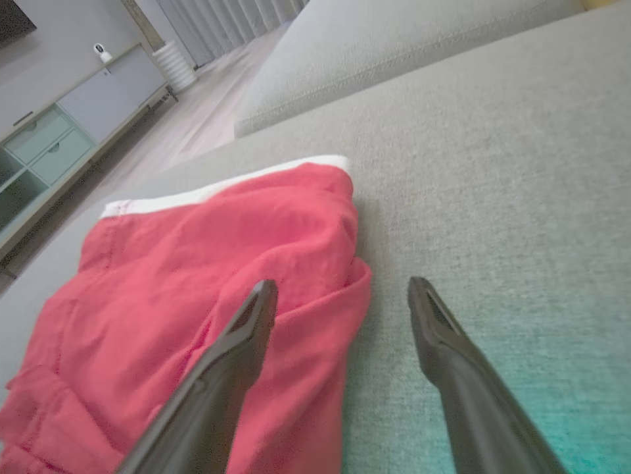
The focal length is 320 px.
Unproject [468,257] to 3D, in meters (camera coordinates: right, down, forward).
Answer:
(0.061, 0.008, 0.124)

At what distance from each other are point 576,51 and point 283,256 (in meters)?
0.22

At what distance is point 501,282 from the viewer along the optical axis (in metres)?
0.11

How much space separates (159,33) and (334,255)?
12.941 ft

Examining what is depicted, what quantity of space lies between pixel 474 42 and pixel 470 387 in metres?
0.48

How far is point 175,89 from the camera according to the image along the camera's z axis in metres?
3.19

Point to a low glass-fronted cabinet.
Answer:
(14,171)

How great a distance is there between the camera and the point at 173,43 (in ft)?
10.11

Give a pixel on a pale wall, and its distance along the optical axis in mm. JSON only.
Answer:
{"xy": [70, 23], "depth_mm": 2581}

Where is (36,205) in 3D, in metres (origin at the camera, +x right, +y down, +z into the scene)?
(-1.566, -0.174, 1.897)

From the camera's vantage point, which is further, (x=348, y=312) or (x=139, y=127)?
(x=139, y=127)

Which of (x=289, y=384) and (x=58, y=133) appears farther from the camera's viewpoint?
(x=58, y=133)

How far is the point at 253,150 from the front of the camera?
0.32m

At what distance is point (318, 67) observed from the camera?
52.4cm

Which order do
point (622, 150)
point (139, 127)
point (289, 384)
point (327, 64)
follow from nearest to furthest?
1. point (289, 384)
2. point (622, 150)
3. point (327, 64)
4. point (139, 127)

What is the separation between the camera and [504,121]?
0.17m

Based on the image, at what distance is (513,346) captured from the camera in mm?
96

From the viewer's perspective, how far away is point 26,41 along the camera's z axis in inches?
89.89

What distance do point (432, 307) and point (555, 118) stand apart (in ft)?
0.43
